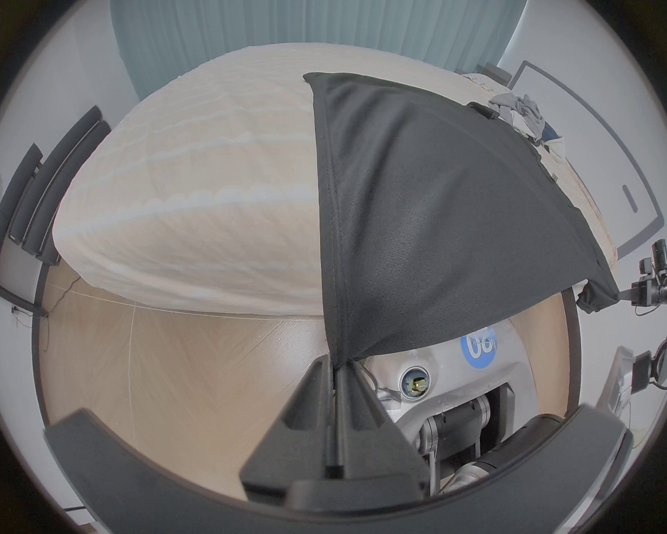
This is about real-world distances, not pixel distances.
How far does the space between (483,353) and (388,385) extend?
0.193 meters

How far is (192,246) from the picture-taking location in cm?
14.8

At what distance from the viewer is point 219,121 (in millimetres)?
165

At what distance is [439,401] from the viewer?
227 mm

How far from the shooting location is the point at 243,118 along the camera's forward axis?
16.8 cm

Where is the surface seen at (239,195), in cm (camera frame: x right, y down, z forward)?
(-7.8, -6.0, 13.5)

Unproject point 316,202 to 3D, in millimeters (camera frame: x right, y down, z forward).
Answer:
(-13, -54, 144)

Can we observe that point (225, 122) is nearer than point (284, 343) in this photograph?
Yes

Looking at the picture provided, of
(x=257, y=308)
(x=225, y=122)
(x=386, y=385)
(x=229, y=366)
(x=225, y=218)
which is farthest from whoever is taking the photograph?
(x=229, y=366)

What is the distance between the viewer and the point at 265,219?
0.141 meters

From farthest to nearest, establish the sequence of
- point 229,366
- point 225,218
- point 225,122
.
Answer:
point 229,366 > point 225,122 > point 225,218

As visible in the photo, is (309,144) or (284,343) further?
(284,343)

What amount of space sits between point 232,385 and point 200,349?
15.0cm

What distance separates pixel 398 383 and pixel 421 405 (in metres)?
0.060

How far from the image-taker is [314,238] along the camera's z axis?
0.153 metres

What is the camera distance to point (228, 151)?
5.72 inches

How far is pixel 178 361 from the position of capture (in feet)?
1.385

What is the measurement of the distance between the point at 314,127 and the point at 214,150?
10.8 centimetres

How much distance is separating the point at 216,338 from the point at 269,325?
0.174m

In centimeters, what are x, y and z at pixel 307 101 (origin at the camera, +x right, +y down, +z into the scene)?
(-3.5, -22.9, 19.4)

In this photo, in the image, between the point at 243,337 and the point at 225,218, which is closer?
the point at 225,218

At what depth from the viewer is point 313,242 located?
0.155 metres

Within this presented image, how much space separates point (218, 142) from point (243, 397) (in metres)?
0.584
